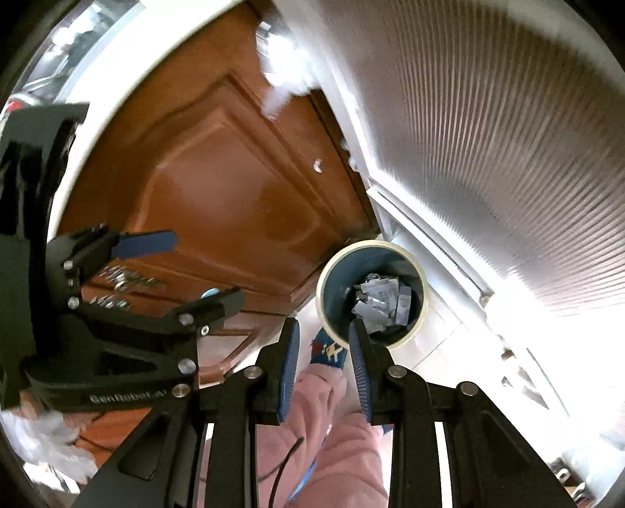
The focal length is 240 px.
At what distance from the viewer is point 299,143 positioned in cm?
29.9

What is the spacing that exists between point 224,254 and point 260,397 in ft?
1.142

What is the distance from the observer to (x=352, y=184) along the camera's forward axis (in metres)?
0.455

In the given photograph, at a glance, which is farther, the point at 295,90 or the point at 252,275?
the point at 252,275

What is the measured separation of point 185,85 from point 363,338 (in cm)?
24.1

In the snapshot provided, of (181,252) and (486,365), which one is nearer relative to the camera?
(181,252)

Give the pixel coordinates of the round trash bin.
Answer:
[371, 292]

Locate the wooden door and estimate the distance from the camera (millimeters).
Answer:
(234, 195), 303 millimeters

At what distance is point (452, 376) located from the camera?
56.2 cm

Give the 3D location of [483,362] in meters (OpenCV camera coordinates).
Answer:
(0.473, 0.284, 0.530)

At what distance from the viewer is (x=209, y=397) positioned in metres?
0.063

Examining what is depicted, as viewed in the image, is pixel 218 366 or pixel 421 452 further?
pixel 218 366

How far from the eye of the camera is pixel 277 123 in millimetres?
251

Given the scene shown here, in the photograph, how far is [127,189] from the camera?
0.600 ft

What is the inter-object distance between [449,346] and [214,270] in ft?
2.063

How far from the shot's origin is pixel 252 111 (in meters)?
0.217

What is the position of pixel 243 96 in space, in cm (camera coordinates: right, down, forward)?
(-7.8, -17.2, 19.5)

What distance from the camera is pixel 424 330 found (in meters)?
0.625

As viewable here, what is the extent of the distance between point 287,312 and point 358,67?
2.396ft
